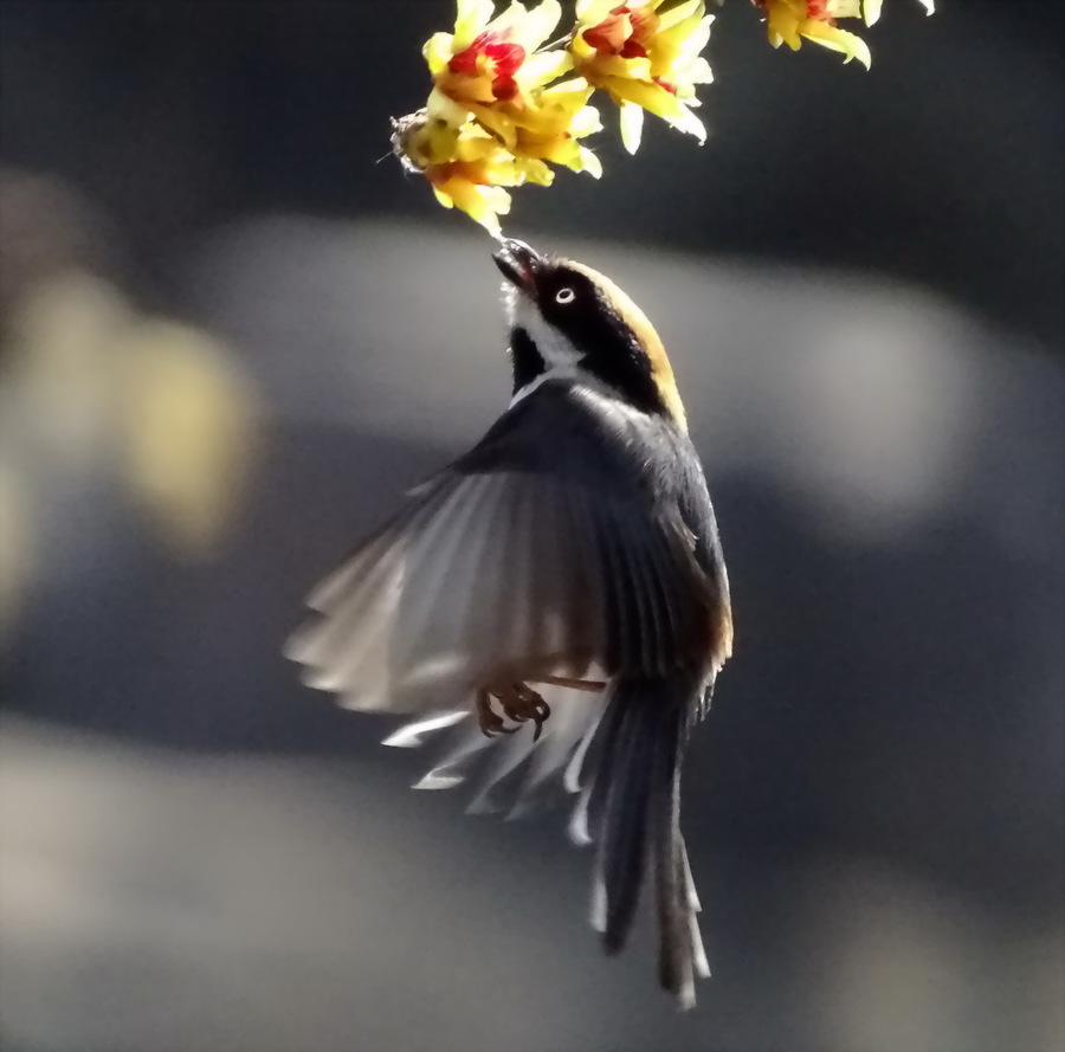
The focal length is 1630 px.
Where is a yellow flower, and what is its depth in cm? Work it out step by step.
Pixel: (465, 166)
Edges: (393, 127), (548, 185)
Size in pixels = sqrt((548 - 393)^2 + (185 - 127)^2) = 165 px
Actual size: about 2.0 cm
Depth = focal length * actual size / size in pixels = 1630 * 2.0 / 165 = 19.8 cm
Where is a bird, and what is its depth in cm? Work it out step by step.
Pixel: (553, 600)
Edges: (535, 251), (606, 949)
Size in pixels = sqrt((606 - 535)^2 + (949 - 251)^2) = 702 px
Actual size: about 10.2 cm
Depth = focal length * actual size / size in pixels = 1630 * 10.2 / 702 = 23.7 cm
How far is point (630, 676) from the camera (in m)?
0.24
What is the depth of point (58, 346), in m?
0.27
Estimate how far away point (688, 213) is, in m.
0.28
